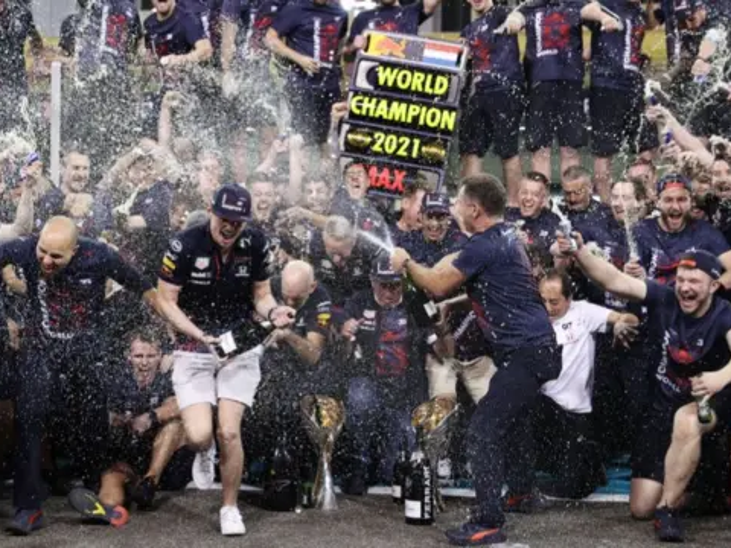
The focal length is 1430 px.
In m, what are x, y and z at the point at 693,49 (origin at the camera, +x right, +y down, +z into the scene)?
(2.51, -1.72, 11.00)

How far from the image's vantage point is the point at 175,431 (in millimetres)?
8754

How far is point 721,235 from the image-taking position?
899 centimetres

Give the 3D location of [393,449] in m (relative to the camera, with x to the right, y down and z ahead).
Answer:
(0.18, 1.11, 9.09)

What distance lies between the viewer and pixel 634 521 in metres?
8.40

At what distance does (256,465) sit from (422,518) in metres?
1.37

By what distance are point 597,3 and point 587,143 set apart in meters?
1.07

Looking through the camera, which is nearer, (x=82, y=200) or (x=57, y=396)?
(x=57, y=396)

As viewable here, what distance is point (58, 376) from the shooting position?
8536 millimetres

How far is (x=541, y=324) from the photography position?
7.93 meters

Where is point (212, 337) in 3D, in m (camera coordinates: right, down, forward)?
(-0.87, 0.36, 8.14)

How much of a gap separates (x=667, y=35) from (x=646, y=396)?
367 cm

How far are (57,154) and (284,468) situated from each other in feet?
11.2

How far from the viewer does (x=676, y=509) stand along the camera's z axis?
26.9ft

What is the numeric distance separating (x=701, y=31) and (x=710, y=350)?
371cm

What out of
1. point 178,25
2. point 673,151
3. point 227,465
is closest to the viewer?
point 227,465

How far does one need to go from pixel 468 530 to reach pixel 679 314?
1762 millimetres

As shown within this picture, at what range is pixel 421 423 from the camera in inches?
337

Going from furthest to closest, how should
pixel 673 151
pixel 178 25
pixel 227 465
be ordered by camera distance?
pixel 178 25, pixel 673 151, pixel 227 465

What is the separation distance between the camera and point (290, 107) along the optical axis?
11.5 metres

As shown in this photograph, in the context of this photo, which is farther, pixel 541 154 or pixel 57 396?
pixel 541 154

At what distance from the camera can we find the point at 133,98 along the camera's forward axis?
11707 mm

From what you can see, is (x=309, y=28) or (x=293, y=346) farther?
(x=309, y=28)
